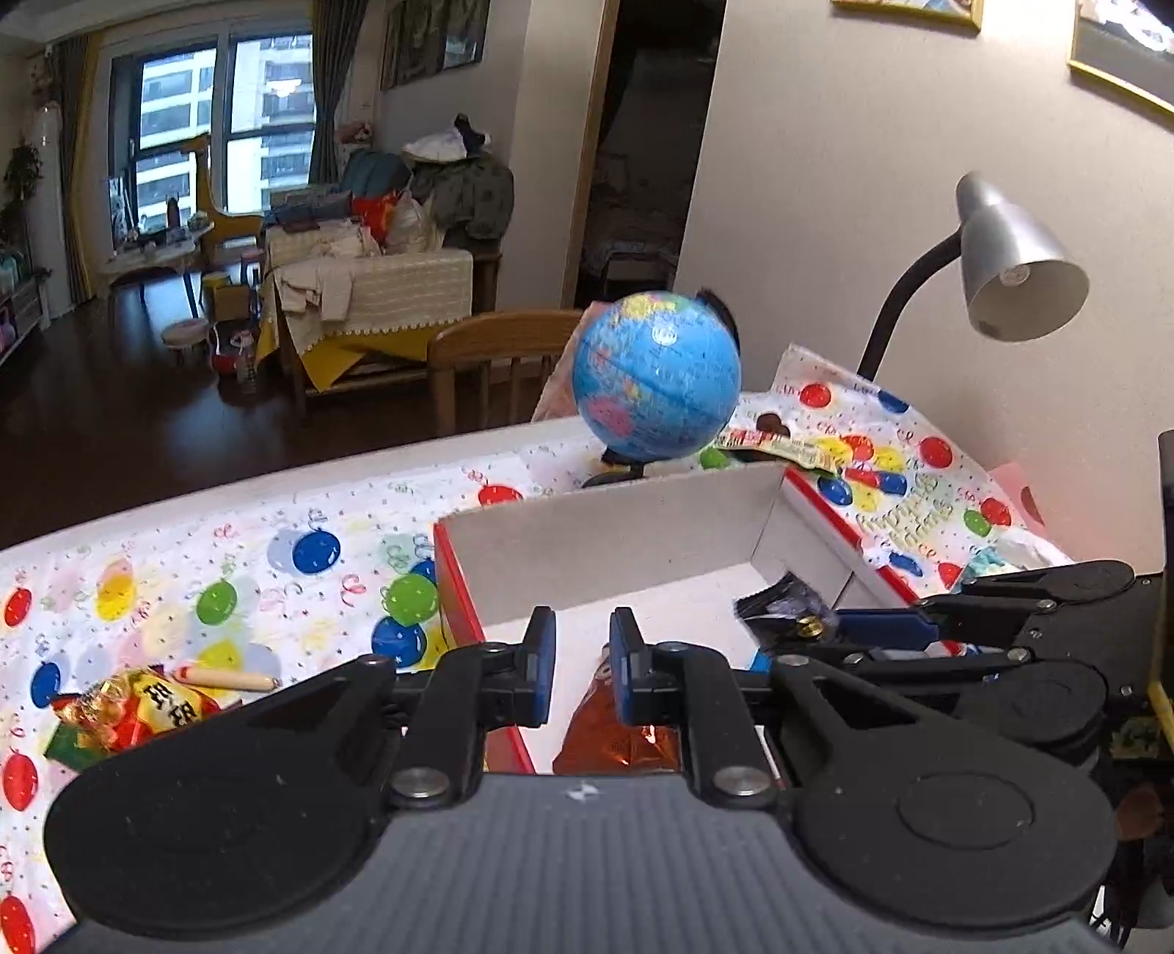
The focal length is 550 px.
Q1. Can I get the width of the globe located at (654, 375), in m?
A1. Close to 0.133 metres.

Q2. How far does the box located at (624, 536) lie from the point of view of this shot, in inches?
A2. Somewhere near 15.5 inches.

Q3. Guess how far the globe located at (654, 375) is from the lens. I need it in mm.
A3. That's 382 millimetres.

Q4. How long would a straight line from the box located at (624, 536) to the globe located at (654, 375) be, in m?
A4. 0.117 metres or so.

